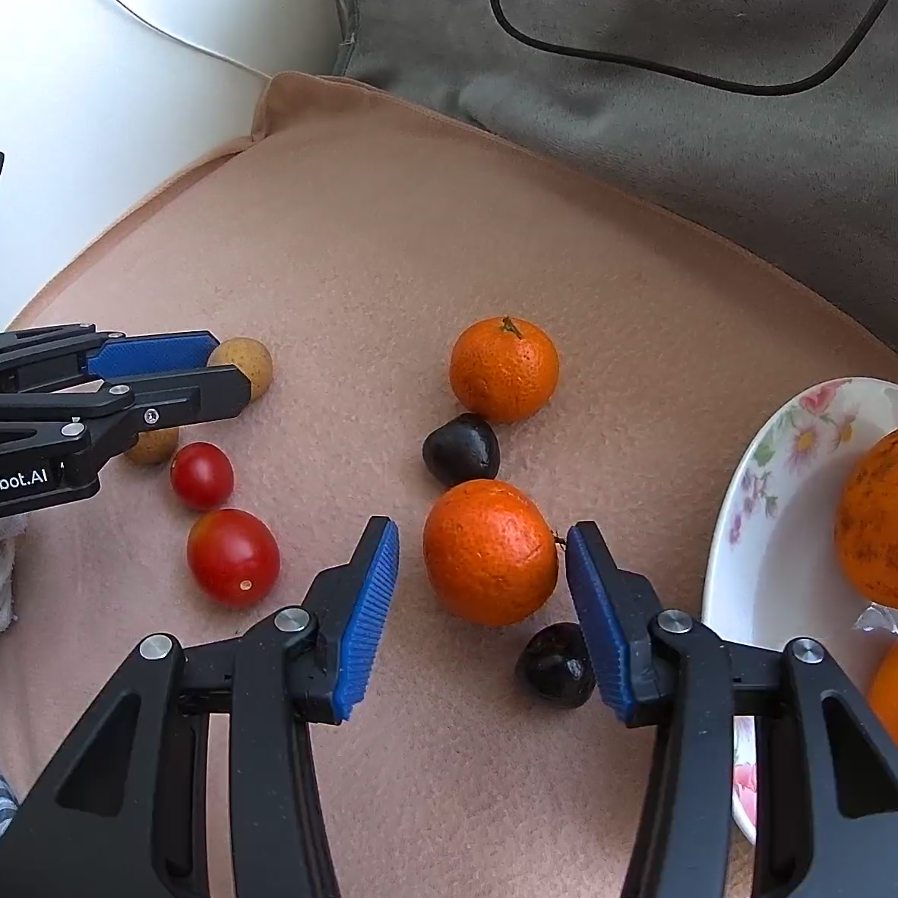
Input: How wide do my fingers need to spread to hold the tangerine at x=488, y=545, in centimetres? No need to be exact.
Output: About 3 centimetres across.
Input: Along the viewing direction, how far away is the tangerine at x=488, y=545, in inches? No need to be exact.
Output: That's 4 inches.
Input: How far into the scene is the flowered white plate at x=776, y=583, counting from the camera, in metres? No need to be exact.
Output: The flowered white plate at x=776, y=583 sits about 0.12 metres away.
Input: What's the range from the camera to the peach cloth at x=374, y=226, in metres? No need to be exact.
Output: About 0.22 metres from the camera.
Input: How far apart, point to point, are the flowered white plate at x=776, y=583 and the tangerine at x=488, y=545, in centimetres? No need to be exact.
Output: 10 centimetres or so.
